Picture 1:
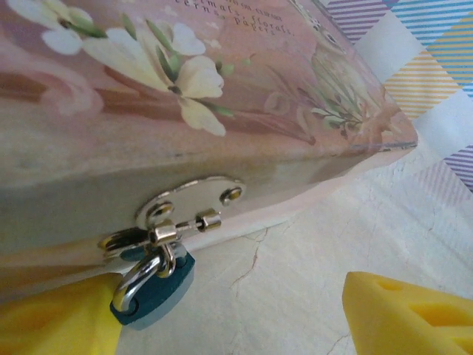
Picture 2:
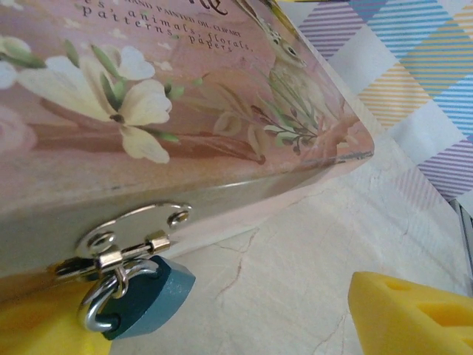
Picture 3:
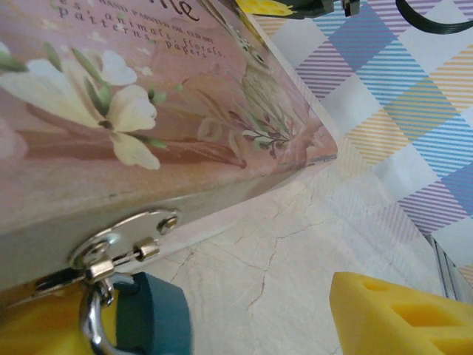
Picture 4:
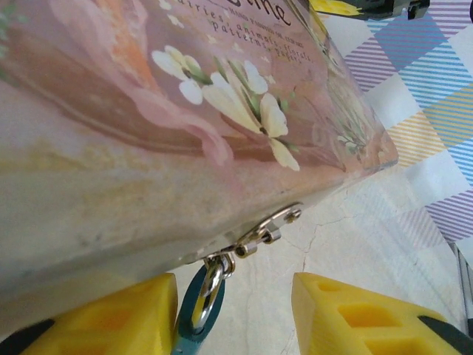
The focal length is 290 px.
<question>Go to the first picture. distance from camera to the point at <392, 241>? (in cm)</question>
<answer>24.0 centimeters.</answer>
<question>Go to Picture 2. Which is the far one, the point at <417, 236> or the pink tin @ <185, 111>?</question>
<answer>The point at <417, 236>.</answer>
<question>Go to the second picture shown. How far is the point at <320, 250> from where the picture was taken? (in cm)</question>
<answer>21.0 centimeters.</answer>
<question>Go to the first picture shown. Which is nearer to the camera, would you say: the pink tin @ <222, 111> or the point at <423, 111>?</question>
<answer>The pink tin @ <222, 111>.</answer>
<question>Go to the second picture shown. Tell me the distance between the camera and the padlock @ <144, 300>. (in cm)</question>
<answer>8.0 centimeters.</answer>
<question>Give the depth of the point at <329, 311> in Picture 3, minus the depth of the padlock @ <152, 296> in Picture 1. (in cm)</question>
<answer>12.9 centimeters.</answer>
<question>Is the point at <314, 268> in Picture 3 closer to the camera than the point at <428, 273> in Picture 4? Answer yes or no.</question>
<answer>Yes.</answer>
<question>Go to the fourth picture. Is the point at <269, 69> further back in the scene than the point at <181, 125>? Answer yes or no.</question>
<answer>Yes.</answer>
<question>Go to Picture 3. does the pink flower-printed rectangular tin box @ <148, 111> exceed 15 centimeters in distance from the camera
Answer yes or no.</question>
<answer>No.</answer>
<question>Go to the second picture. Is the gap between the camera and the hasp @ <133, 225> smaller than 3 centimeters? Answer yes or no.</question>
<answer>No.</answer>
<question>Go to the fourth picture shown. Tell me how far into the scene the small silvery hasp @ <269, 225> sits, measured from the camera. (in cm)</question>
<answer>6.7 centimeters.</answer>
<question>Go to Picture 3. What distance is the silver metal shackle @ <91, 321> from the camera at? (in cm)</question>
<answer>6.4 centimeters.</answer>
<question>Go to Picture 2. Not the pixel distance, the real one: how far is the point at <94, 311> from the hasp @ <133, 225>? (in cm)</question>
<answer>2.6 centimeters.</answer>
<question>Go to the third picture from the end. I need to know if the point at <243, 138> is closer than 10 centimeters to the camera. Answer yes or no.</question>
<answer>Yes.</answer>
